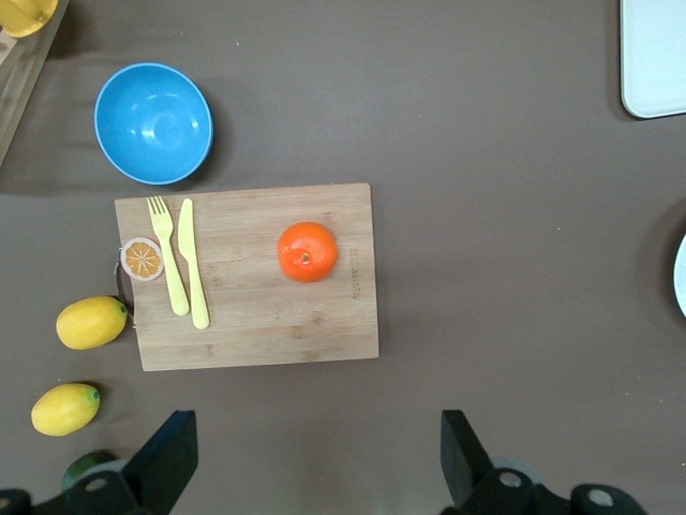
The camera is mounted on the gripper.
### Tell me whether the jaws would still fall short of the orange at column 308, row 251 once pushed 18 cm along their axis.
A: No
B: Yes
B

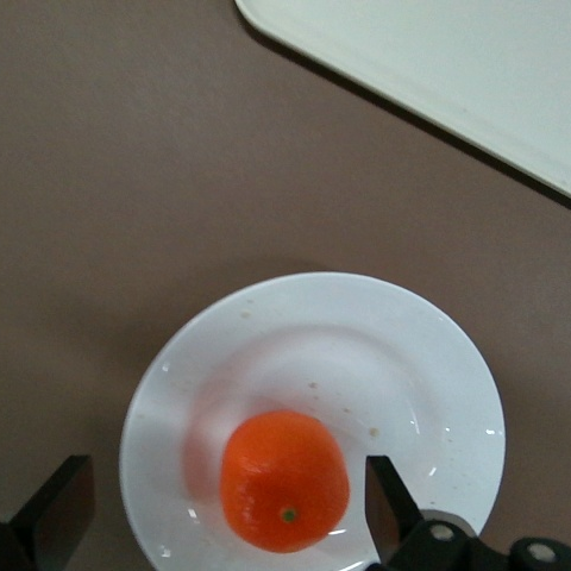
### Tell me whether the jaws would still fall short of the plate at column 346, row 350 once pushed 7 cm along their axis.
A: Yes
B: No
A

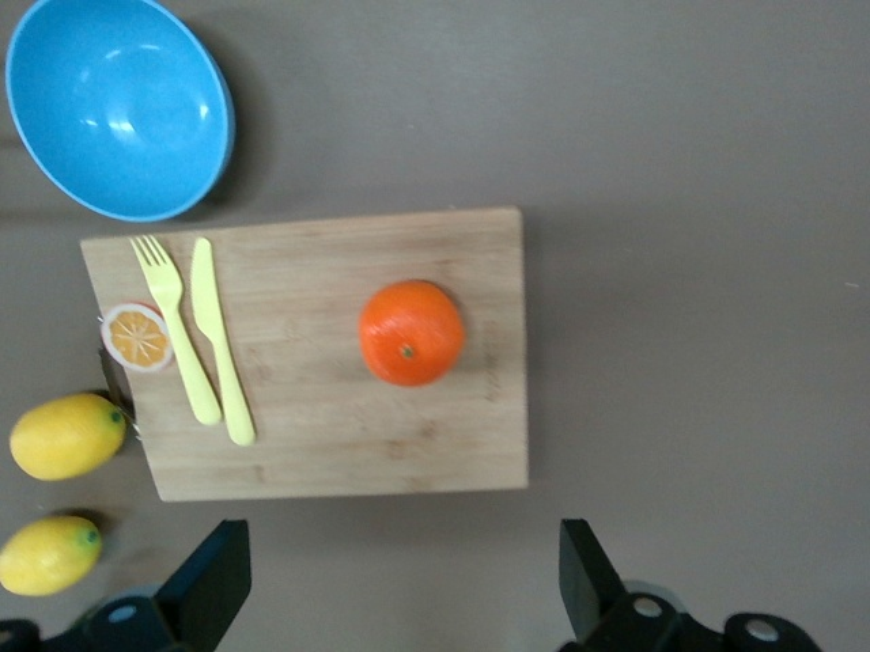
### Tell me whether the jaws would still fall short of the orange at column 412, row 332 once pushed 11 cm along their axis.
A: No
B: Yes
B

